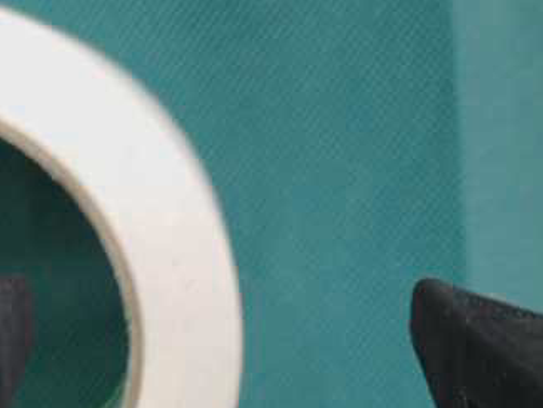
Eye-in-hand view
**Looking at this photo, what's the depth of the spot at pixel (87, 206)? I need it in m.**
0.156m

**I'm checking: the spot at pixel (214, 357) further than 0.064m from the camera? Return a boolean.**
True

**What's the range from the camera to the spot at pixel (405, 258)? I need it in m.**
0.213m

